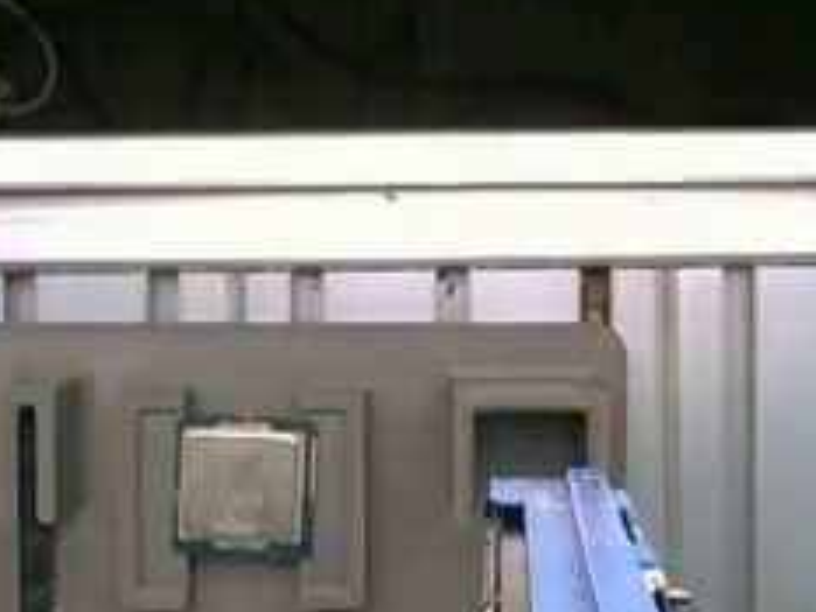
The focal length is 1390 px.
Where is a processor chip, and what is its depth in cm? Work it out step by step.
Pixel: (246, 466)
Opposite edges: (180, 483), (313, 490)
Apparent size = √((313 - 180)² + (490 - 483)²) = 133 px
Physical size ≈ 3.5 cm
Depth = focal length × physical size / apparent size = 1390 × 3.5 / 133 = 36.6 cm
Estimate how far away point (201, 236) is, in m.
0.38
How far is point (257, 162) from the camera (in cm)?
38.4
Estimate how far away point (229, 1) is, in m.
1.21
